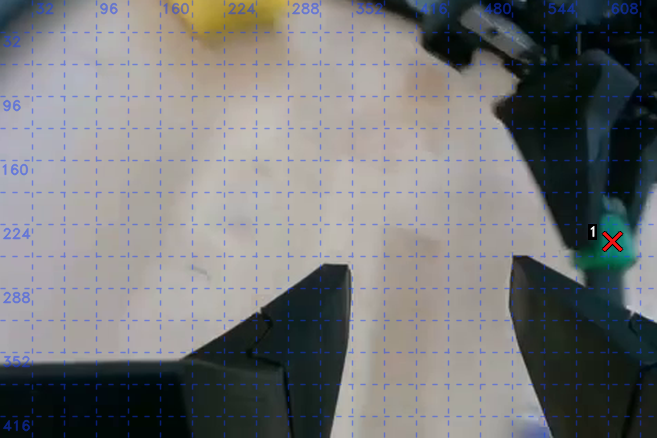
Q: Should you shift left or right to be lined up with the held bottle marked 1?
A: right
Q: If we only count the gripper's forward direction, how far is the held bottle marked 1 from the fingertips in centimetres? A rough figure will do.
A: 6
